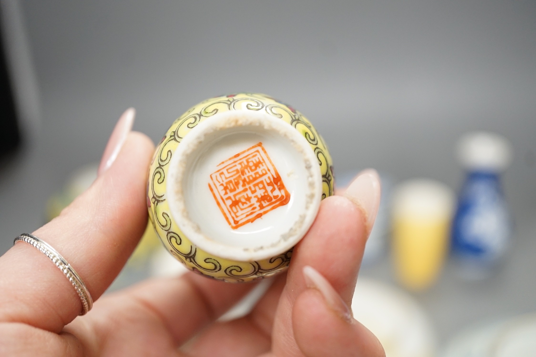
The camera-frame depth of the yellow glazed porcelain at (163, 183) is 14.2 centimeters.
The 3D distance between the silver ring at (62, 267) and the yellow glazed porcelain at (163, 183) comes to 2.7 centimeters.
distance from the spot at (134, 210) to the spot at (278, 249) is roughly 3.5 centimeters
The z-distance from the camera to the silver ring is 14.3 centimeters.
